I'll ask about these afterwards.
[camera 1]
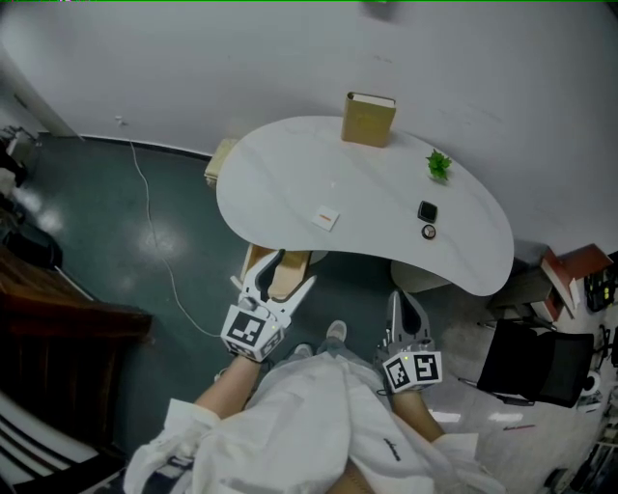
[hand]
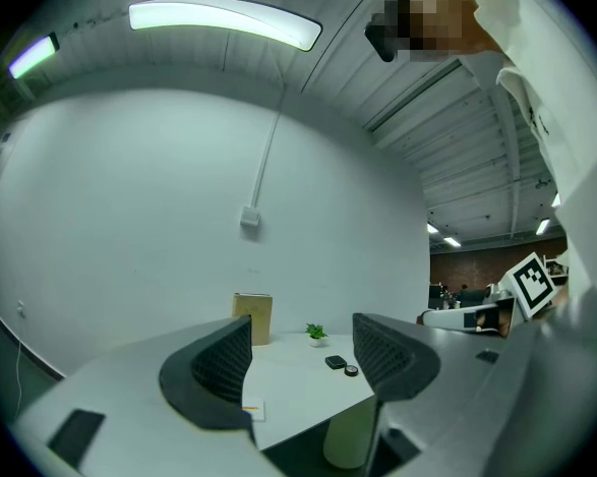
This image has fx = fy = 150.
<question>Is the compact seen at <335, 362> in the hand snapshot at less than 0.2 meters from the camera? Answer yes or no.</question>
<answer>no</answer>
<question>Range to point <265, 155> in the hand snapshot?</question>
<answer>0.913 meters</answer>
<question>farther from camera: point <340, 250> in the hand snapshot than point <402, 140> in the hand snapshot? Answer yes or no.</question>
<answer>no</answer>
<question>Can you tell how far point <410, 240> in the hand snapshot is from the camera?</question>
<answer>1.392 meters</answer>
